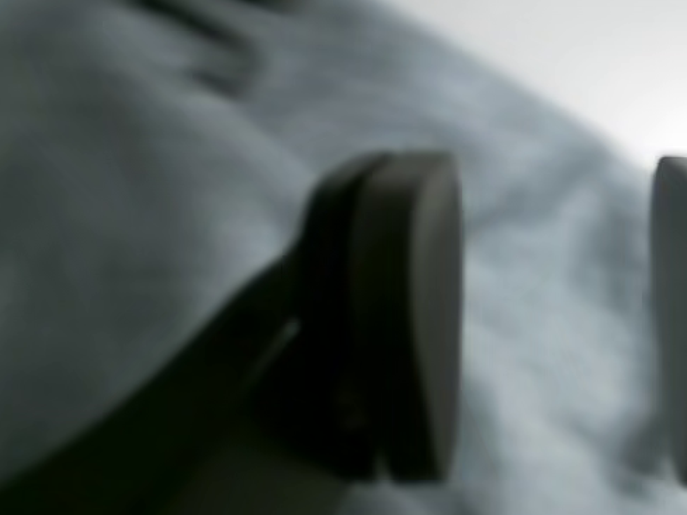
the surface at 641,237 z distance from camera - 24.6 centimetres
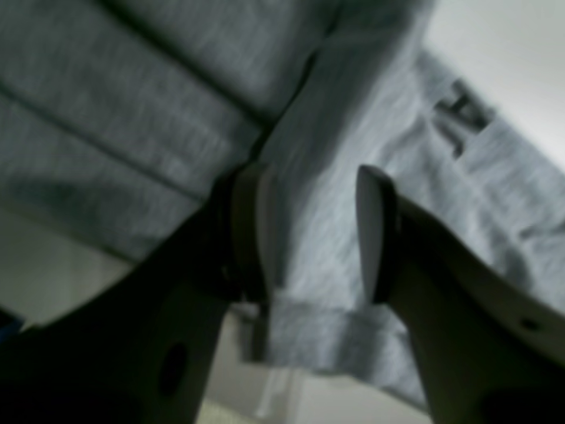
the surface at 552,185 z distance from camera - 20.6 centimetres
